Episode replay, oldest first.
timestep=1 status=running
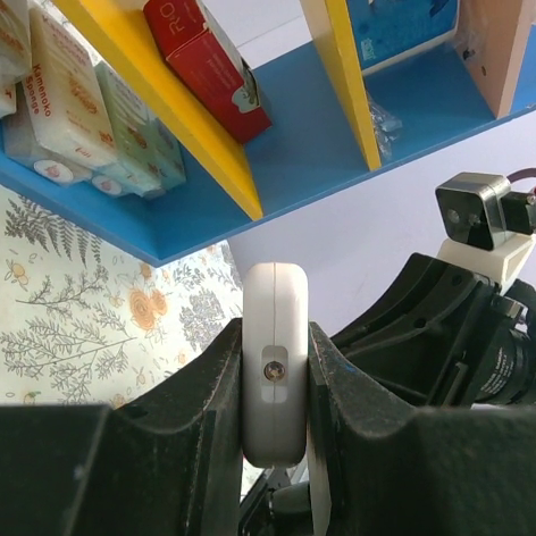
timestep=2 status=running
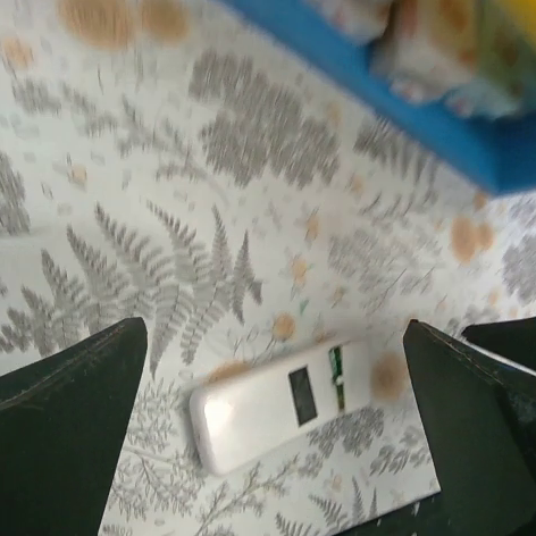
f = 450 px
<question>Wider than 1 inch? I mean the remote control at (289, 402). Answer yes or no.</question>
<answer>yes</answer>
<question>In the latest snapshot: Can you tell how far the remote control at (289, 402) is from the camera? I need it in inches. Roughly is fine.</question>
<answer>Somewhere near 11 inches.</answer>
